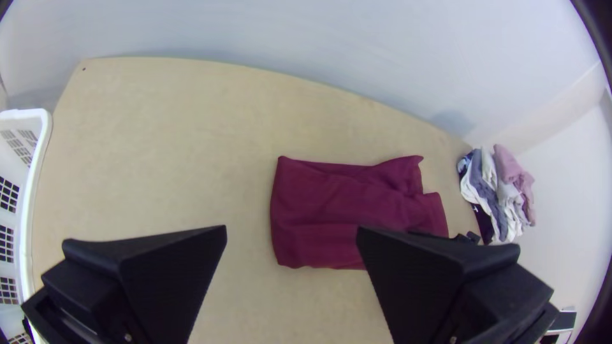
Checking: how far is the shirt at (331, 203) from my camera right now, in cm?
Approx. 28.5 cm.
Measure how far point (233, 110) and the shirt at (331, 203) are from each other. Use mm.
Approx. 193 mm.
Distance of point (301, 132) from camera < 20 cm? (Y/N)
N.
